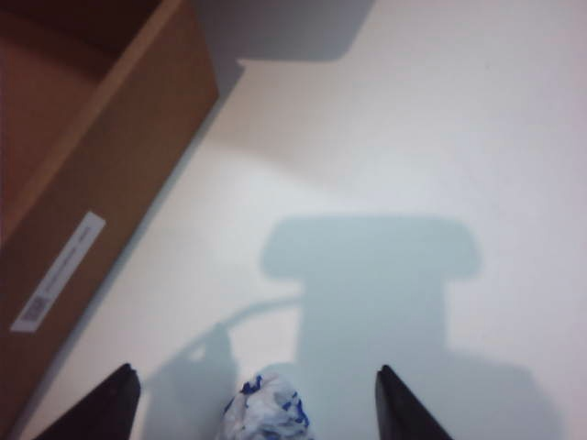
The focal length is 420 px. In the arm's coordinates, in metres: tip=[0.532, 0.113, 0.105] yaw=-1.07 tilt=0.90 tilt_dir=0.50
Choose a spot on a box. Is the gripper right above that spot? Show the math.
Box: pixel (108, 86)
Going straight down, the gripper lands at: (273, 377)
Error right in the image ≈ -0.050 m
Error up in the image ≈ 0.082 m
Image right, in the arm's axes = (cos(yaw), sin(yaw)) = (cos(-1.07), sin(-1.07)) = (0.480, -0.877)
Image up, in the arm's axes = (-sin(yaw), cos(yaw)) = (0.877, 0.480)
Move = error right × image right + error up × image up = -0.050 × (0.480, -0.877) + 0.082 × (0.877, 0.480) = (0.048, 0.083) m
New position = tip + move = (0.532, 0.113) + (0.048, 0.083) = (0.580, 0.196) m
Length of the move = √(0.048² + 0.083²) = 0.096 m
Lined up (within 0.02 m)? 0.096 ≥ 0.02, so no
